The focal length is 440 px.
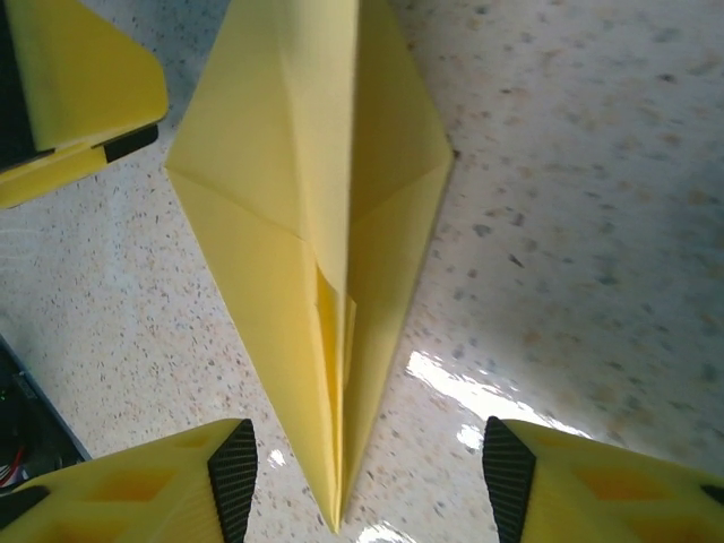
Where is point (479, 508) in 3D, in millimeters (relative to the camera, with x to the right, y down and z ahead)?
(33, 66, 124)

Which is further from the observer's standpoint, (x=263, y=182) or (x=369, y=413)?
(x=263, y=182)

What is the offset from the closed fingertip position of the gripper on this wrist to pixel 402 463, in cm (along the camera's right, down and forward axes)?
(1.1, 2.4, 4.6)

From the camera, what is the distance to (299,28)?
0.465ft

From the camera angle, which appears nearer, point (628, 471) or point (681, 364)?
point (628, 471)

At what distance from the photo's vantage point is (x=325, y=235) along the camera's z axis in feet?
0.470

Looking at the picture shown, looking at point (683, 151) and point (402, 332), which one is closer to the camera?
point (683, 151)

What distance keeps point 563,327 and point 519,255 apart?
0.020 meters

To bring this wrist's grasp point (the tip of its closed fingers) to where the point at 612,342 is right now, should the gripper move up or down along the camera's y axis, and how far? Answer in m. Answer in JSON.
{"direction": "up", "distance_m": 0.020}

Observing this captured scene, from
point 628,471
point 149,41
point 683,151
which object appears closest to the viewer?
point 628,471

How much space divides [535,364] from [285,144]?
0.110 m

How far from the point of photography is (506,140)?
0.109 metres

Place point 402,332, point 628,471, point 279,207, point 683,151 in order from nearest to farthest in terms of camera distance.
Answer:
point 628,471 < point 683,151 < point 402,332 < point 279,207

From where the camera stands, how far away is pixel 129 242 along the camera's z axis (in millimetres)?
239

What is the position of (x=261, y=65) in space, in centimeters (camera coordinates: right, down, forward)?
(-3.7, -7.7, 16.0)

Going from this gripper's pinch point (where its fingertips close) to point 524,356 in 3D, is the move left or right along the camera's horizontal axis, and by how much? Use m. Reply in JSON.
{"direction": "right", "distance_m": 0.039}

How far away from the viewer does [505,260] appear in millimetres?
113

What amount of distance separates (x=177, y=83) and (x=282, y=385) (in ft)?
0.462

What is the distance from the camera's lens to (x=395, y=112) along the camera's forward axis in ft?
0.405

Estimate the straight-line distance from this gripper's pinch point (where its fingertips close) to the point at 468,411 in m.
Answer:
0.041

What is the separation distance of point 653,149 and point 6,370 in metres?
0.495

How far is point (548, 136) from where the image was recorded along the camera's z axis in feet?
0.339

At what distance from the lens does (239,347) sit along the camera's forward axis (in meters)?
0.186

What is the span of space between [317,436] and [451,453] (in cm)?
4.9

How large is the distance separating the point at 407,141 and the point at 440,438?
86 mm

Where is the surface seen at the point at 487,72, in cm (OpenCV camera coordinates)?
(3.1, -5.1, 11.1)

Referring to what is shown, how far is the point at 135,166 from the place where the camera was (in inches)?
8.95
